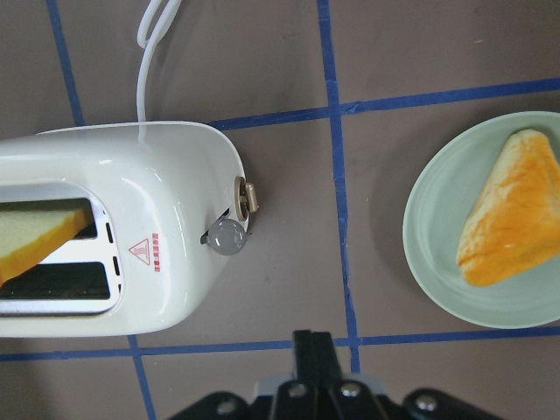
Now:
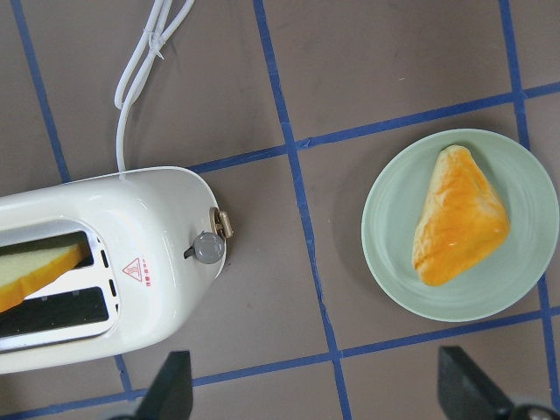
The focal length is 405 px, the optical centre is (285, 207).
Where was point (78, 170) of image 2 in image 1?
[93, 113]
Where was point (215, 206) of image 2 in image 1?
[241, 174]
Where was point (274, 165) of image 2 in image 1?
[312, 130]
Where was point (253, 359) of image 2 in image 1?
[266, 334]
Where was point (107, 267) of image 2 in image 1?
[111, 242]
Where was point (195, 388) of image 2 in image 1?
[203, 354]
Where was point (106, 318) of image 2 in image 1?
[107, 296]
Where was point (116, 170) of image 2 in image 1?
[135, 119]
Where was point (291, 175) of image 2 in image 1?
[331, 144]
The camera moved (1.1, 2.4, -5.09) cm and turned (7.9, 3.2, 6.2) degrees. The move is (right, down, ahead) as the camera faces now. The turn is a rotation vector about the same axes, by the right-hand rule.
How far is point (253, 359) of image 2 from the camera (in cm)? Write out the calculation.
Same point in image 1: (266, 334)
Lens distortion: small
Corrected for the turn = (266, 334) rotated by (-7.9, -3.2, -6.2) degrees = (259, 402)
Disparity in y = 402 - 359 = 43 px
Pixels from centre = 402 - 207 = 195 px
Depth = (focal length * move down - pixels from centre * move ahead) / disparity = (405 * 2.4 - 195 * (-5.09)) / 43 = (972 - (-992.55)) / 43 = 1964.55 / 43 = 45.7 cm
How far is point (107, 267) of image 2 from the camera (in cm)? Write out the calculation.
Same point in image 1: (111, 242)
Lens distortion: small
Corrected for the turn = (111, 242) rotated by (-7.9, -3.2, -6.2) degrees = (87, 322)
Disparity in y = 322 - 267 = 55 px
Pixels from centre = 322 - 207 = 115 px
Depth = (focal length * move down - pixels from centre * move ahead) / disparity = (405 * 2.4 - 115 * (-5.09)) / 55 = (972 - (-585.35)) / 55 = 1557.35 / 55 = 28.3 cm
